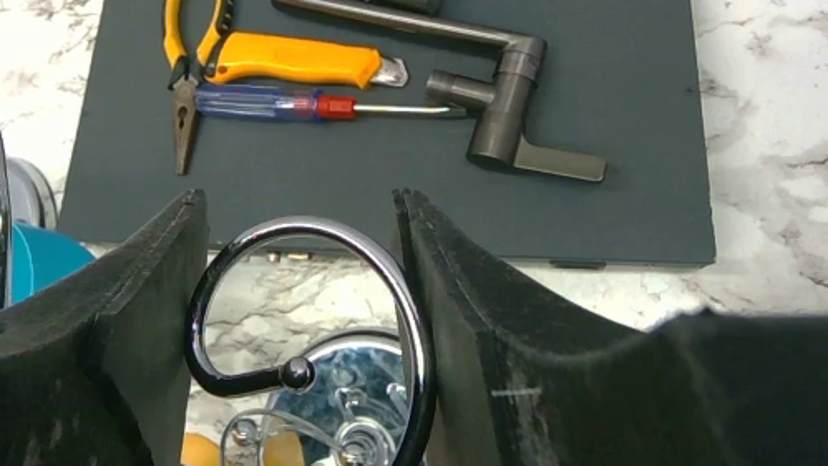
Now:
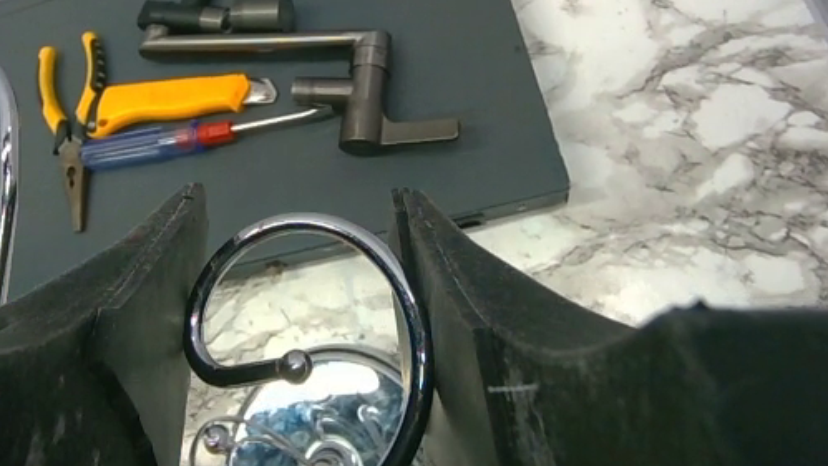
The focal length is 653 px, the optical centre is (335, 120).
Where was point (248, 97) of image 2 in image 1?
[376, 75]
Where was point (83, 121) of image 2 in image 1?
[203, 62]
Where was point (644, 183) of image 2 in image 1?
[798, 269]
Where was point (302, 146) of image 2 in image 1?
[424, 142]
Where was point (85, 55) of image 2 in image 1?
out of view
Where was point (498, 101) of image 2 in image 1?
[653, 146]
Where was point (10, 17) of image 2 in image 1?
out of view
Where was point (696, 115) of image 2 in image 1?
out of view
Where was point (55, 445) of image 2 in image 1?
on the gripper
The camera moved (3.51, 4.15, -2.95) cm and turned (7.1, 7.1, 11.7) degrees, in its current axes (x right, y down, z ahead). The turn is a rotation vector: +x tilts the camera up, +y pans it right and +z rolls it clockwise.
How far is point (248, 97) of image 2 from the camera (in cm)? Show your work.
In image 1: (376, 75)
Lens distortion: small
With the camera's turn undone = (376, 75) rotated by (-7.1, -7.1, -11.7) degrees = (294, 156)
Disparity in y = 156 - 97 = 59 px
Pixels from centre = 156 - 120 = 36 px
Depth = (focal length · move down - pixels from centre · move ahead) / disparity = (653 · 4.15 - 36 · (-2.95)) / 59 = (2709.95 - (-106.2)) / 59 = 2816.15 / 59 = 47.7 cm
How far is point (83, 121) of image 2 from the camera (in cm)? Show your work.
In image 1: (203, 62)
Lens distortion: small
With the camera's turn undone = (203, 62) rotated by (-7.1, -7.1, -11.7) degrees = (116, 179)
Disparity in y = 179 - 121 = 58 px
Pixels from centre = 179 - 120 = 59 px
Depth = (focal length · move down - pixels from centre · move ahead) / disparity = (653 · 4.15 - 59 · (-2.95)) / 58 = (2709.95 - (-174.05)) / 58 = 2884 / 58 = 49.7 cm
